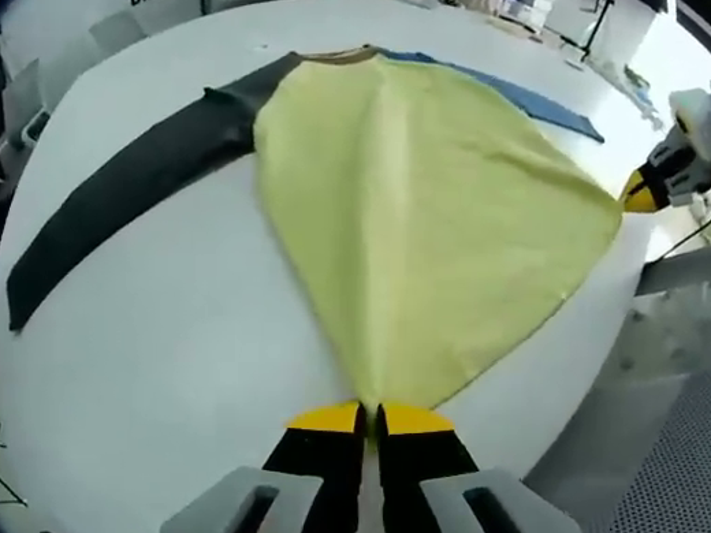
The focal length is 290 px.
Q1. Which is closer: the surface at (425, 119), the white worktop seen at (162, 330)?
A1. the white worktop seen at (162, 330)

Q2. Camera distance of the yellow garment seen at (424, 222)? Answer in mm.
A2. about 189 mm

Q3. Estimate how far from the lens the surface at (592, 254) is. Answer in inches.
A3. about 7.9 in

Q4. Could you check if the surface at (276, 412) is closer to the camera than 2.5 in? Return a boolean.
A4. false

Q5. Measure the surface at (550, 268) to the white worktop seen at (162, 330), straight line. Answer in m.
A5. about 0.266 m

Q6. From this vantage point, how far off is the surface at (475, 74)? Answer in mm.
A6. about 367 mm

